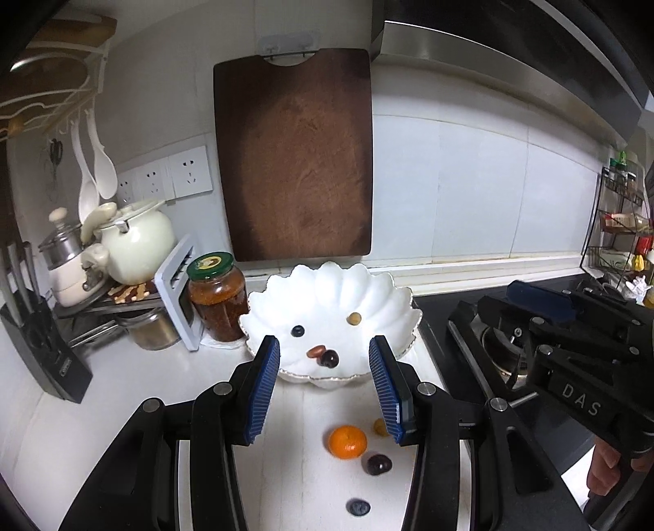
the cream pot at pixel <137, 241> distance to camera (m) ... 0.328
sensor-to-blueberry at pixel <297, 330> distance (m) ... 0.421
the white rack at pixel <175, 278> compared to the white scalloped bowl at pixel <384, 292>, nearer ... white rack
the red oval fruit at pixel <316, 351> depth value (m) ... 0.377
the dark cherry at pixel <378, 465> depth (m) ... 0.219
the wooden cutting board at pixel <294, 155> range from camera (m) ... 0.386
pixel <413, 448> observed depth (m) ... 0.247
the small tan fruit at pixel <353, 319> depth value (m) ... 0.439
